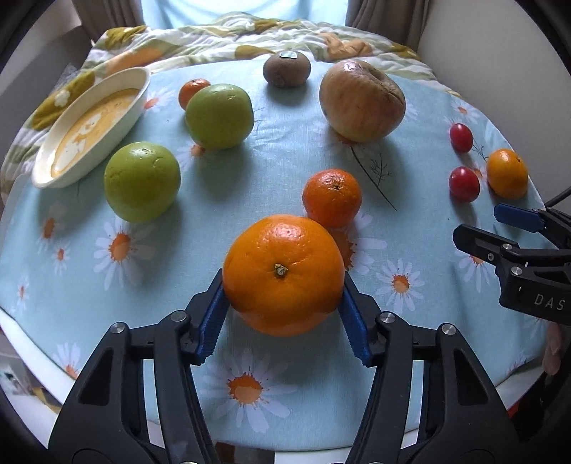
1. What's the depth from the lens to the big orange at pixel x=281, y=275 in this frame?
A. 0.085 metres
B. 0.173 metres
A
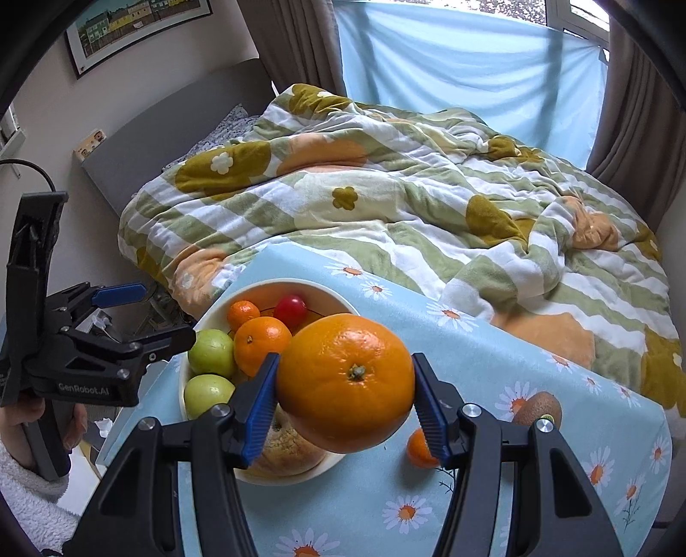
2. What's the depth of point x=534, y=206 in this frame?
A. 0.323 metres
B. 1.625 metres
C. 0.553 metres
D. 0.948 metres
C
